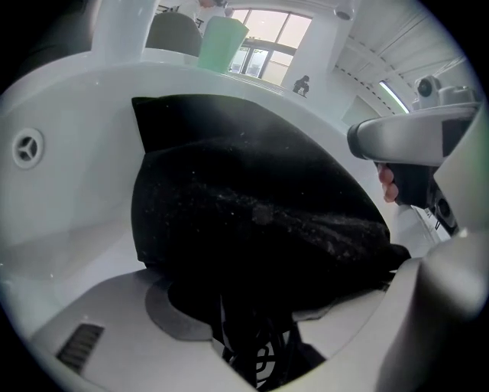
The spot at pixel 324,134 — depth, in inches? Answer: 6.1
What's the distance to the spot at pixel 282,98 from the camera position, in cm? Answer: 15.6
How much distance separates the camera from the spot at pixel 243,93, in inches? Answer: 6.6
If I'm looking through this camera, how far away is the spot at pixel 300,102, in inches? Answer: 6.3
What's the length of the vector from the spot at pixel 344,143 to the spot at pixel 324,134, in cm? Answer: 3.9
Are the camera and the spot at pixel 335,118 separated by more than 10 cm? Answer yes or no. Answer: yes
